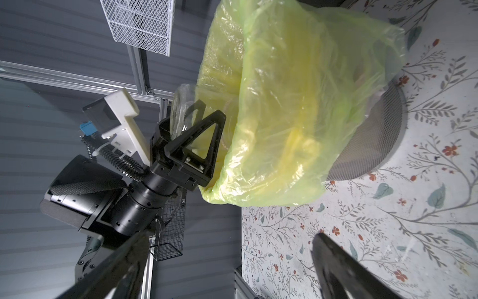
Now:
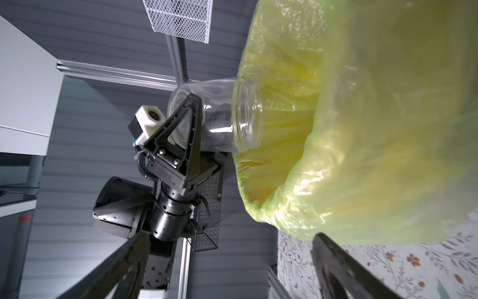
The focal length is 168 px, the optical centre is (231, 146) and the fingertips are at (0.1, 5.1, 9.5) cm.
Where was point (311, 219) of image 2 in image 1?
[242, 185]
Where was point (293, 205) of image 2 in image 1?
[231, 177]
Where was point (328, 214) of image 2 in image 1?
[252, 179]
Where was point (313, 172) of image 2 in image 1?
[238, 147]
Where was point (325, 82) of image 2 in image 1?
[241, 90]
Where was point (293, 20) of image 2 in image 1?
[237, 45]
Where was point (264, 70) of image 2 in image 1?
[218, 82]
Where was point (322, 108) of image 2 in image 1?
[240, 105]
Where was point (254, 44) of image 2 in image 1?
[209, 61]
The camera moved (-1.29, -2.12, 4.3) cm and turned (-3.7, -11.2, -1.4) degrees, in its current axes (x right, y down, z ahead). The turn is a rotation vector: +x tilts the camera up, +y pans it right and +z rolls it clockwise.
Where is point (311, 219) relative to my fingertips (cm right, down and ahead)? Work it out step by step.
In image 1: (242, 185)
Lens distortion: small
Corrected for the turn = (242, 185) rotated by (3.7, 11.2, 1.4) degrees = (275, 175)
Shift in y = 175 - 219 = -44 px
Pixels from centre = 175 - 146 = 29 px
Depth = (focal length * move down - pixels from centre * move ahead) / shift = (168 * (-2.12) - 29 * 4.3) / (-44) = (-356.16 - 124.7) / (-44) = -480.86 / (-44) = 10.9 cm
Right of the camera: about 5.2 cm
Down from the camera: about 4.4 cm
Offset = (right, down, depth) - fingertips = (5.2, 4.4, 10.9) - (0.1, 5.1, 9.5) = (5.1, -0.7, 1.4) cm
Between the fingers? no
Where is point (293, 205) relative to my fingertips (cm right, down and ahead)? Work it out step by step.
In image 1: (231, 177)
Lens distortion: small
Corrected for the turn = (231, 177) rotated by (3.7, 11.2, 1.4) degrees = (263, 167)
Shift in y = 167 - 205 = -38 px
Pixels from centre = 167 - 146 = 21 px
Depth = (focal length * move down - pixels from centre * move ahead) / shift = (168 * (-2.12) - 21 * 4.3) / (-38) = (-356.16 - 90.3) / (-38) = -446.46 / (-38) = 11.7 cm
Right of the camera: about 4.3 cm
Down from the camera: about 3.8 cm
Offset = (right, down, depth) - fingertips = (4.3, 3.8, 11.7) - (0.1, 5.1, 9.5) = (4.2, -1.3, 2.2) cm
Between the fingers? no
